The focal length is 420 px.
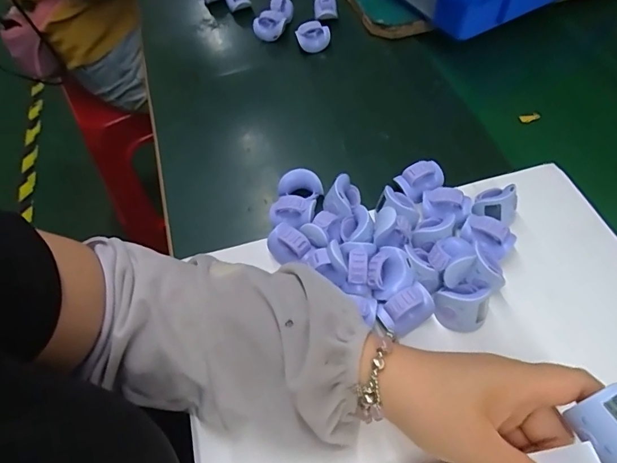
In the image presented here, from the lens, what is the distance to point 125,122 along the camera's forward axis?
34.85 inches

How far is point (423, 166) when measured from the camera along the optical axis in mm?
375

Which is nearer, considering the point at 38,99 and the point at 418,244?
the point at 418,244

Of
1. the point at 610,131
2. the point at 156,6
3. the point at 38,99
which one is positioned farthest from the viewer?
the point at 38,99

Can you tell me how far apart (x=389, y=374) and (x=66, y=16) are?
818 mm

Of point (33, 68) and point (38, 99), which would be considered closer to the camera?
point (33, 68)

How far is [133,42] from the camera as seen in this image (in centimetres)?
74.6

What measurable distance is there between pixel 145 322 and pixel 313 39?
0.396 m

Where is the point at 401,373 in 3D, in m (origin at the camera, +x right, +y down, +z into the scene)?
(0.055, 0.083, 0.246)

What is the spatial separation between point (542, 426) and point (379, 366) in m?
0.097

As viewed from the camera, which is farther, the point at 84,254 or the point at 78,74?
the point at 78,74

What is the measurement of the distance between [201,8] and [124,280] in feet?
1.546

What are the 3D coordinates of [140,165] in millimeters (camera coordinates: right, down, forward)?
(-396, -155, 988)

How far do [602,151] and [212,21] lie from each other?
4.251 ft

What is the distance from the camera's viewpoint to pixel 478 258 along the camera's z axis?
12.44 inches

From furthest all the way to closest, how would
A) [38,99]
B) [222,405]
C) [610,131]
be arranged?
[38,99], [610,131], [222,405]

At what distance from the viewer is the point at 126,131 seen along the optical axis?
2.975 feet

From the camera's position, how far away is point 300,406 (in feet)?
0.790

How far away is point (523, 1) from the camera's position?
469 millimetres

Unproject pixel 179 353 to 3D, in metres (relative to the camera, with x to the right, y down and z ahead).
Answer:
(-0.079, 0.075, 0.257)

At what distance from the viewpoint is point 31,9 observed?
733mm

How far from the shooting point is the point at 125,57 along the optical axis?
2.528ft

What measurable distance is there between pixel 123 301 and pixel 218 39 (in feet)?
1.371
